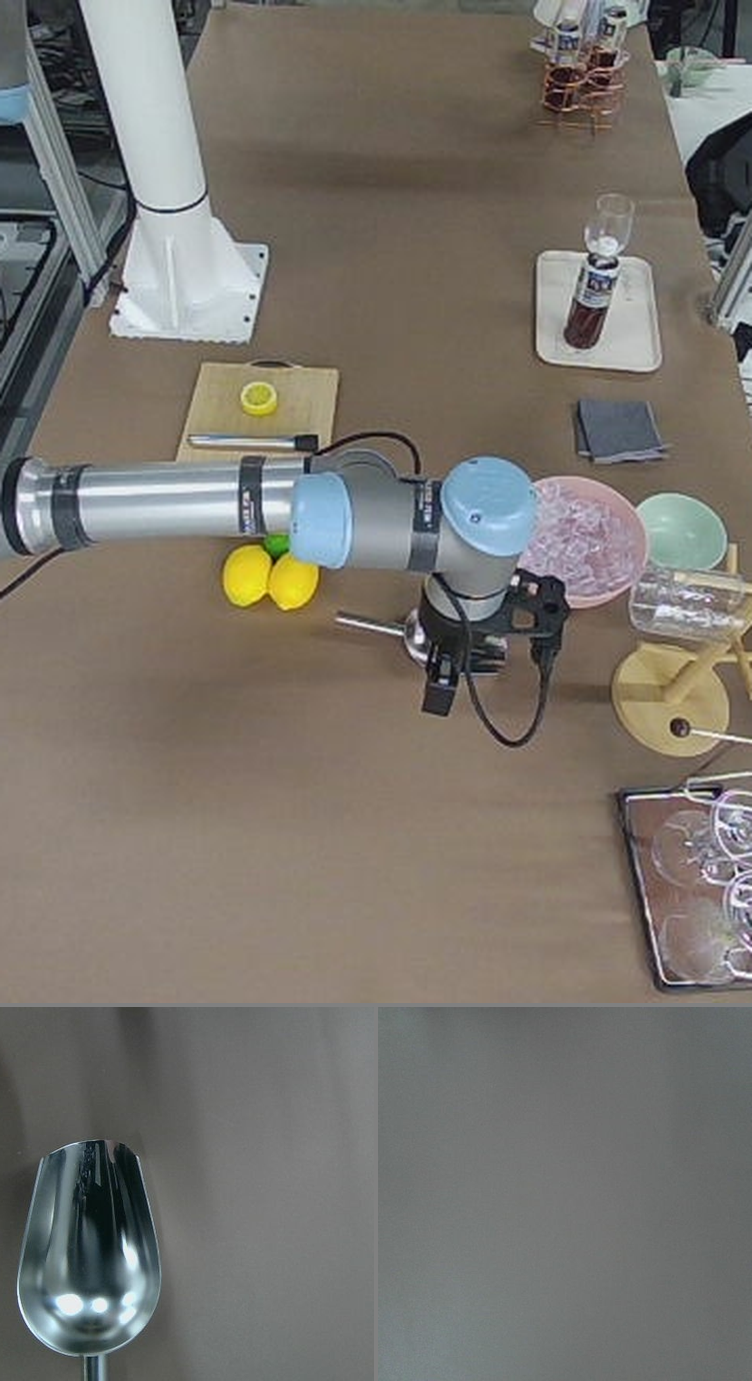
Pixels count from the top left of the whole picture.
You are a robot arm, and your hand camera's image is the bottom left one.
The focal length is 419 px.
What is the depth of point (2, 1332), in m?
0.322
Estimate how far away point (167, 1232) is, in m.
0.325
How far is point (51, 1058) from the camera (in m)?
0.313
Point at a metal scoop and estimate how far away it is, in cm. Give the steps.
Location: (91, 1263)
Edge pixels: (20, 1260), (159, 1260)
Span in the image = 159 - 20 = 139 px
Actual span ≈ 9.4 cm
Distance from the camera = focal length * actual span / span in the image = 419 * 9.4 / 139 = 28.3 cm
